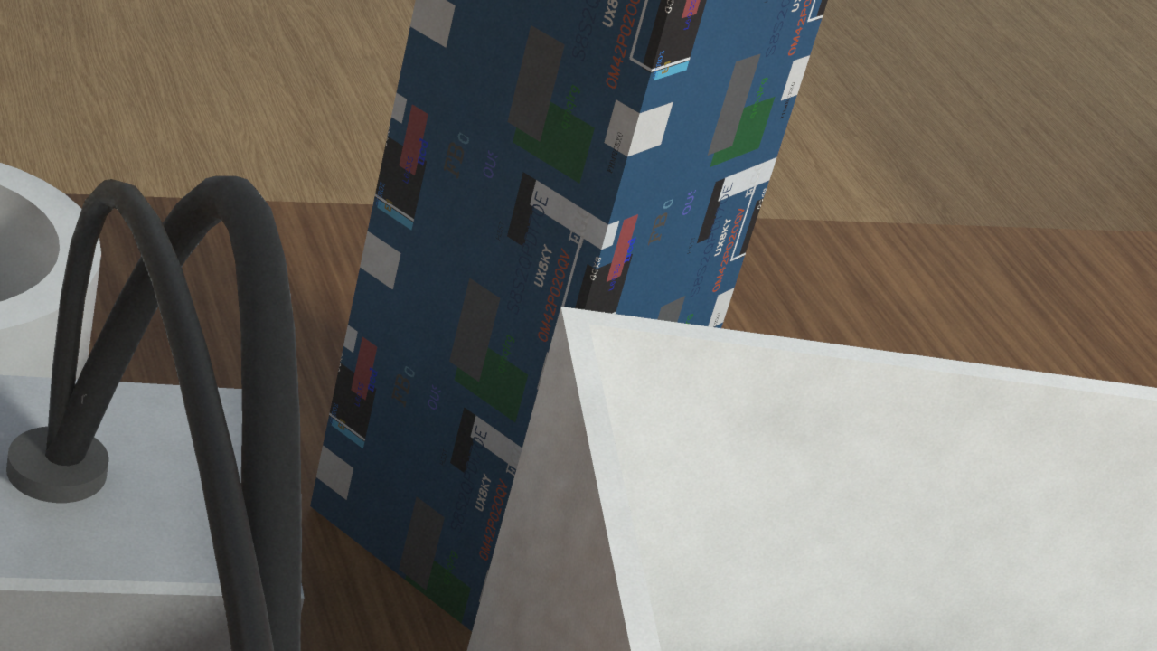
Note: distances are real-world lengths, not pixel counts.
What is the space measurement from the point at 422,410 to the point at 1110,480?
0.592 feet

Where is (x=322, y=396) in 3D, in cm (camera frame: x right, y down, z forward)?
(-8.0, 2.2, 62.8)

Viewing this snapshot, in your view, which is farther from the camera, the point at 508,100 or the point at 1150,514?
the point at 1150,514

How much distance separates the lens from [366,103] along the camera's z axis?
214.1cm

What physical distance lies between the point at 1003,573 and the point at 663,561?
9.2cm

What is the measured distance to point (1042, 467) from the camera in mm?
510

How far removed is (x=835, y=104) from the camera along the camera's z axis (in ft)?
7.97

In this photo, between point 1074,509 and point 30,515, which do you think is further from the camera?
point 1074,509

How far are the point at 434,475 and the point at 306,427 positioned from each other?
84mm

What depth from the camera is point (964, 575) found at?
527 millimetres

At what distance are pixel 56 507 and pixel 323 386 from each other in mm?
168

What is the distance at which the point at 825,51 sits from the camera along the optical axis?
256.3 centimetres

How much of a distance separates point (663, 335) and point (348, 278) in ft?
0.78

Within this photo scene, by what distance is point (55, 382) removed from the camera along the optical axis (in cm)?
47.3

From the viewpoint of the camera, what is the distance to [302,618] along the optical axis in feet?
1.77

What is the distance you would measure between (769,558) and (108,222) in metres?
0.28

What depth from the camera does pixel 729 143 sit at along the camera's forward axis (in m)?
0.51

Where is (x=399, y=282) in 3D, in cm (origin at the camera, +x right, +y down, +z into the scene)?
(-4.7, -1.1, 53.0)

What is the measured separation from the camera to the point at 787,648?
534mm

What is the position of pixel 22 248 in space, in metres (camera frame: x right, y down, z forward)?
(-0.167, -0.023, 0.602)
